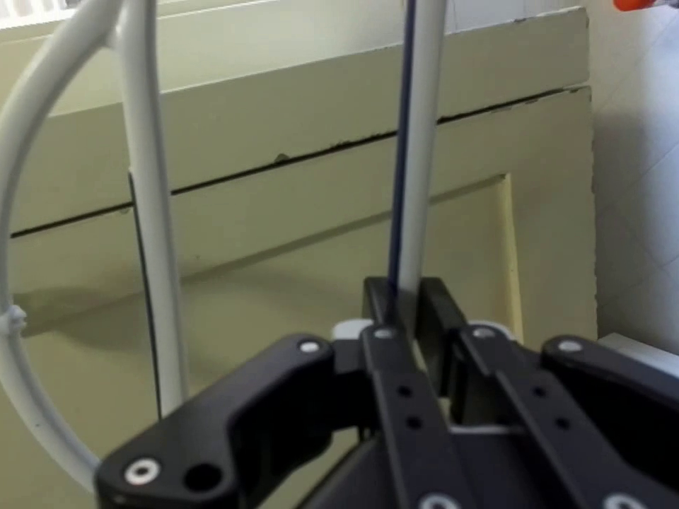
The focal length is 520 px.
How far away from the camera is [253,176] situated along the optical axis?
0.265 metres

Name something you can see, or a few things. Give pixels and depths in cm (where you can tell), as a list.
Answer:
- hanger (154, 213)
- door (288, 305): 29.2 cm

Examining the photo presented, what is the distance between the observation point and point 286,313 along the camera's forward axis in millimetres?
292

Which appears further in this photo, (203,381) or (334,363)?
(203,381)

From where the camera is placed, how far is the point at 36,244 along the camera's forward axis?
228 mm

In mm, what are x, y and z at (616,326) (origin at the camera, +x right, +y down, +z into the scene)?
(421, 110, 821)

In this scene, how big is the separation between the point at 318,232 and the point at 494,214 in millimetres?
124

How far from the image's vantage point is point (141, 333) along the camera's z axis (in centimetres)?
25.9

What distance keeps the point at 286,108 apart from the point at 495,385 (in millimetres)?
198

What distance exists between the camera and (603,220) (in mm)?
785

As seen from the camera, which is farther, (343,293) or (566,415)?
(343,293)

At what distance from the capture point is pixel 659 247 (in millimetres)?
720

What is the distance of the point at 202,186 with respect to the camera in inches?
10.16

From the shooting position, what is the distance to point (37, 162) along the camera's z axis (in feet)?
0.727

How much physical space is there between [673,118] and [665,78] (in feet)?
0.161

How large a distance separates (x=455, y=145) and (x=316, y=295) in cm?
12.2

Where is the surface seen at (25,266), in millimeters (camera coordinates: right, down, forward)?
(-143, 5, 227)

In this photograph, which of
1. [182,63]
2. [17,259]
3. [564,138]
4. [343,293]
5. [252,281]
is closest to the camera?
[17,259]
